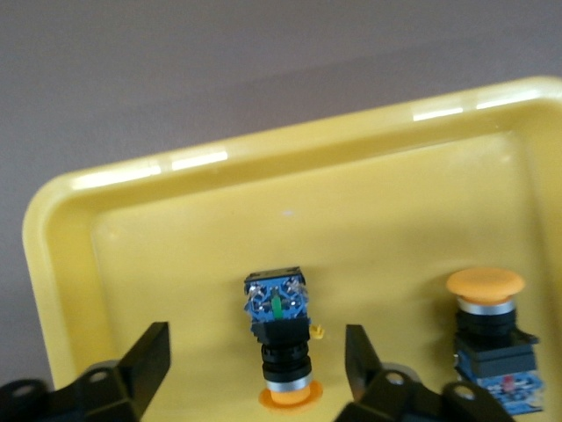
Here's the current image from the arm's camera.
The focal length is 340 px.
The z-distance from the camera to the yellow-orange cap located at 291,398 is nineteen centimetres.
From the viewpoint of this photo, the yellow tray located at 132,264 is twenty-two centimetres away.
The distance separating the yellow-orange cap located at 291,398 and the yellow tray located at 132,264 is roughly thirteen centimetres.
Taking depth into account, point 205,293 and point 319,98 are fifteen centimetres apart.
